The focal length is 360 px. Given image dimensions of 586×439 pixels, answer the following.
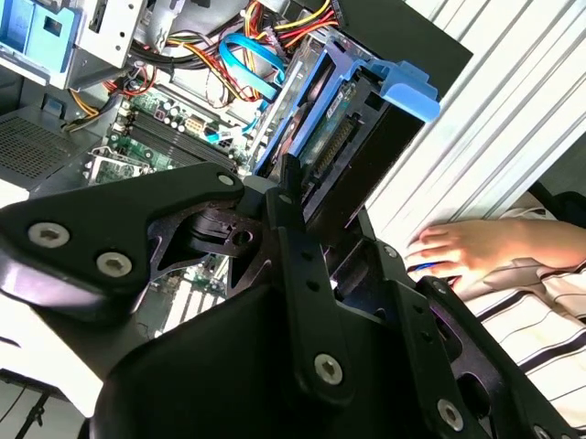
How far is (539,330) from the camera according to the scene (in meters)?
0.581

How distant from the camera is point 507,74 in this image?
430 millimetres

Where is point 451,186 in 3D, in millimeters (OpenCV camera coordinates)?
(222, -44, 500)

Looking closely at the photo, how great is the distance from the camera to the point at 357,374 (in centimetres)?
7.5

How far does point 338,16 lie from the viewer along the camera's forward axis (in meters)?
0.231

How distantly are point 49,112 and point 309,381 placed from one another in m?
0.496

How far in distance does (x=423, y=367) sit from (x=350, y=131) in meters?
0.079

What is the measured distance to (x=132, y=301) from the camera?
0.220 feet

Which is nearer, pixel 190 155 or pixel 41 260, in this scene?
pixel 41 260

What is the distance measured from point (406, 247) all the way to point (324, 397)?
1.691 feet

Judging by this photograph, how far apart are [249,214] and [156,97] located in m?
0.362

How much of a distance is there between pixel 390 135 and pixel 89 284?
94 mm

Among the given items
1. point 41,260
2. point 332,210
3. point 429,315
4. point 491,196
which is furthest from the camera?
point 491,196

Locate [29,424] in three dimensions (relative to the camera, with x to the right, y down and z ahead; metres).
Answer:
(-0.858, 0.678, 1.174)

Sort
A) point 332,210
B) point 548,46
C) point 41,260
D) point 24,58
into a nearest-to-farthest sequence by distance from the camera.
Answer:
point 41,260 < point 332,210 < point 24,58 < point 548,46

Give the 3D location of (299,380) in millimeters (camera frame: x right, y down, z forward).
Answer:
(1, 28, 61)

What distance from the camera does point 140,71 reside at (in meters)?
0.403

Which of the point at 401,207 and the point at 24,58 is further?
the point at 401,207

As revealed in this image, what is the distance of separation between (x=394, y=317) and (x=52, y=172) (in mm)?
378

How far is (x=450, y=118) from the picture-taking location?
454mm

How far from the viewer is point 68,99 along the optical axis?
42.4 centimetres

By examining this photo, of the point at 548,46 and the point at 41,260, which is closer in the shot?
the point at 41,260

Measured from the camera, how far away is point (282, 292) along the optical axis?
0.264 ft
